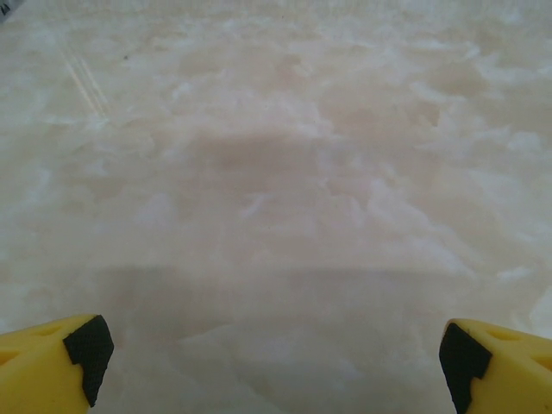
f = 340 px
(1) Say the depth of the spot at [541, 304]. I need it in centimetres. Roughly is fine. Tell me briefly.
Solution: Approximately 14 centimetres.
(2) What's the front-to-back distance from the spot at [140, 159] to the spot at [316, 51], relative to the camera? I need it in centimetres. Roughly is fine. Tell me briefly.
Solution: Just about 5 centimetres.
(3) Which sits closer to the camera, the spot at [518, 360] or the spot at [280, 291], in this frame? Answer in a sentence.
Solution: That would be the spot at [518, 360].
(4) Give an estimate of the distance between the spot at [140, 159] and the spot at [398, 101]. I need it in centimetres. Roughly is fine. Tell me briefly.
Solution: 16 centimetres or so.
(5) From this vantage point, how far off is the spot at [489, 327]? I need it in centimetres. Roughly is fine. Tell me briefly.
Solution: Around 8 centimetres.
